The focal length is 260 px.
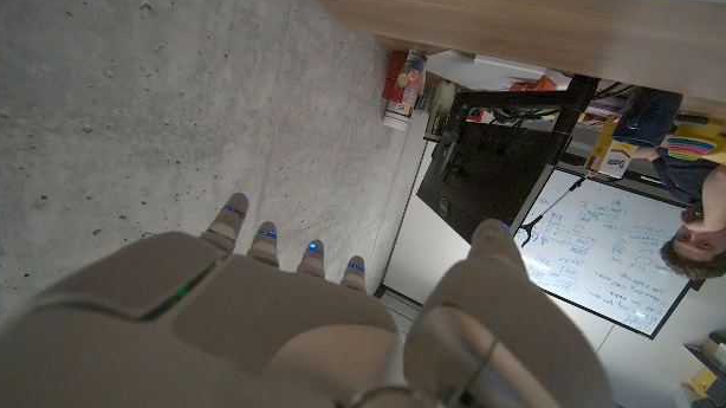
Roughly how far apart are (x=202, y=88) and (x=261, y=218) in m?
0.28

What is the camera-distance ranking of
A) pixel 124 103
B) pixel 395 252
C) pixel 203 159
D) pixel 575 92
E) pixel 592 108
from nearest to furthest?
pixel 124 103 < pixel 203 159 < pixel 575 92 < pixel 592 108 < pixel 395 252

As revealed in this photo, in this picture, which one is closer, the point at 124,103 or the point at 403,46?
the point at 124,103

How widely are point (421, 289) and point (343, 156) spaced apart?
1930mm

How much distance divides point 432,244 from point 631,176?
1.36 m

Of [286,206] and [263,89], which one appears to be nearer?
[263,89]

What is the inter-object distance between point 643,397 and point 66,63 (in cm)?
320.7

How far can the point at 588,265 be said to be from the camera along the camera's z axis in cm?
173.6

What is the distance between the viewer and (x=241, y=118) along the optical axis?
0.44 m

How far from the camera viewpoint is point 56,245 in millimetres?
273

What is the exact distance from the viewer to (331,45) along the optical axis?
0.59m

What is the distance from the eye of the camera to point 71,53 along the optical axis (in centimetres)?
24.1

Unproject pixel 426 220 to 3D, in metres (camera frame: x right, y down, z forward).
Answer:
(0.570, 0.141, 2.361)

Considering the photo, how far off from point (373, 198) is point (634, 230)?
1674 mm

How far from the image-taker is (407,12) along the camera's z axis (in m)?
0.43

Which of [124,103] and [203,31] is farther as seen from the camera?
[203,31]

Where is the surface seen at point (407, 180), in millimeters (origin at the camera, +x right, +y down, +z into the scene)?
(353, -172, 2097)

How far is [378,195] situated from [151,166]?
3.839ft

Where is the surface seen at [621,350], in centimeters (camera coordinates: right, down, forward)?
(191.3, 100.6, 192.3)

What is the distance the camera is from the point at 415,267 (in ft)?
8.05

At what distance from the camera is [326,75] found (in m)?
0.62

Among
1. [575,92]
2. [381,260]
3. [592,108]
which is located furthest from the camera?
[381,260]

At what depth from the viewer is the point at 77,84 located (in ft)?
0.82
